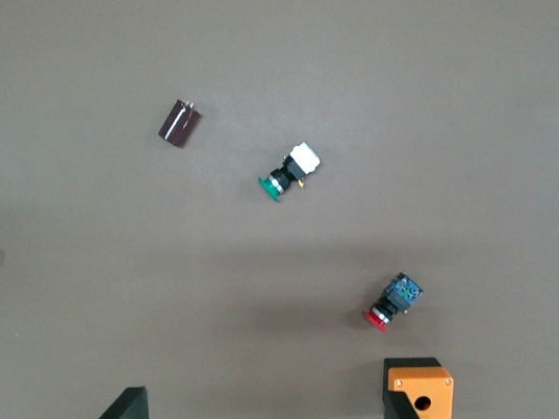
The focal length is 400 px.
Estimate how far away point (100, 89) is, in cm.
51.0
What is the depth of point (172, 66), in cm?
50.5
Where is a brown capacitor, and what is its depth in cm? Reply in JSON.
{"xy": [176, 129], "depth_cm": 49.7}
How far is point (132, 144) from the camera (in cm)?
52.2
